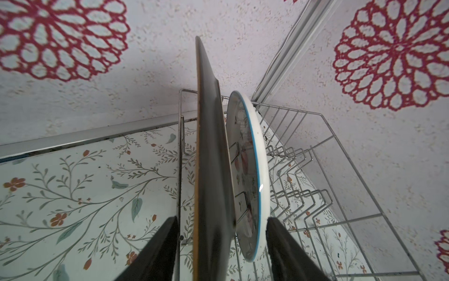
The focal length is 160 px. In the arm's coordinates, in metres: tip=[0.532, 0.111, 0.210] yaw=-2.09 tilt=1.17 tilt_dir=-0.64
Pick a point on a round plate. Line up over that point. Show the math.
Round plate: pixel (250, 218)
Where the gripper would land: (185, 255)
Gap right in the image ≈ 0.042 m
Gap up in the image ≈ 0.017 m
Image right, in the arm's axes = (cos(yaw), sin(yaw)) = (cos(-2.09), sin(-2.09)) = (-0.496, -0.868)
Image up, in the arm's axes = (-sin(yaw), cos(yaw)) = (0.868, -0.496)
Move = gap right × image right + gap up × image up = 0.042 × (-0.496, -0.868) + 0.017 × (0.868, -0.496) = (-0.006, -0.045) m
Goal = tip + move = (0.532, 0.111) + (-0.006, -0.045) = (0.526, 0.066) m
Length of the move = √((-0.006)² + (-0.045)²) = 0.045 m
Lined up to begin with (within 0.02 m)? 0.045 ≥ 0.02, so no
